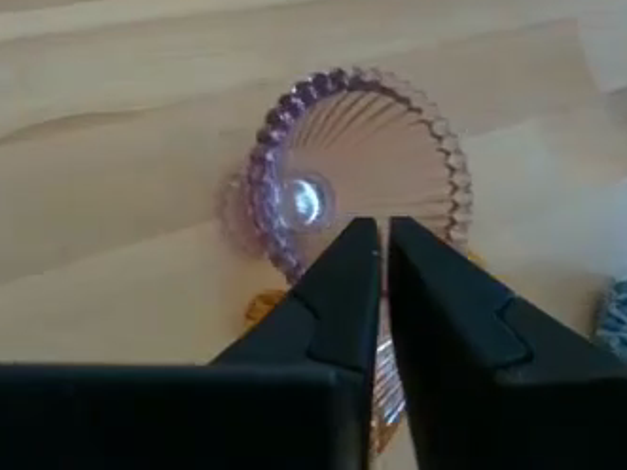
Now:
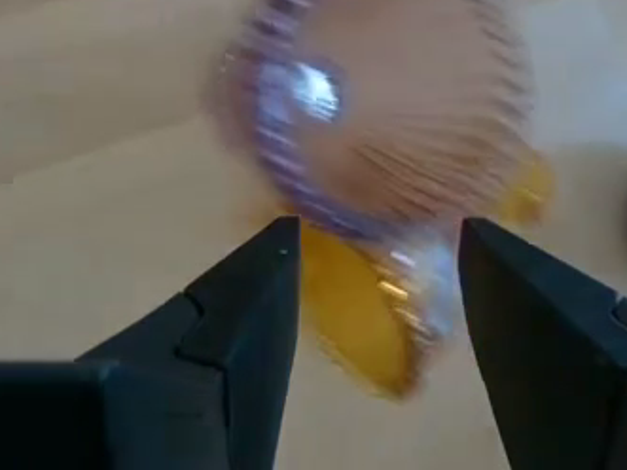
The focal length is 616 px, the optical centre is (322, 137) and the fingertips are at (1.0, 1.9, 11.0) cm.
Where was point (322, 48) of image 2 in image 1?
[306, 162]
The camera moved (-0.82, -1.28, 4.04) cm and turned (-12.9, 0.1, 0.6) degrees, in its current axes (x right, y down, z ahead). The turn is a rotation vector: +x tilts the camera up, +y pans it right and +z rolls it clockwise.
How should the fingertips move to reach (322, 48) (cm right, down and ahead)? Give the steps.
Match in image 1: (306, 162)
Lens distortion: small
Corrected for the turn = (306, 162) rotated by (12.9, -0.1, -0.6) degrees = (304, 22)
Shift in y = 22 - 48 = -26 px
Pixels from centre = 22 - 137 = -115 px
Depth = (focal length · move down - pixels from centre · move ahead) / shift = (616 · (-1.28) - (-115) · 4.04) / (-26) = (-788.48 - (-464.6)) / (-26) = -323.88 / (-26) = 12.5 cm
Right of the camera = (x - centre x) · depth / focal length = (322 - 322) · 12.5 / 616 = 0.0 cm
Down from the camera = (y - centre y) · depth / focal length = (48 - 137) · 12.5 / 616 = -1.8 cm
Offset = (right, down, depth) - fingertips = (0.0, -1.8, 12.5) - (1.0, 1.9, 11.0) = (-1.0, -3.7, 1.5) cm
Would the fingertips close on that exact spot? no
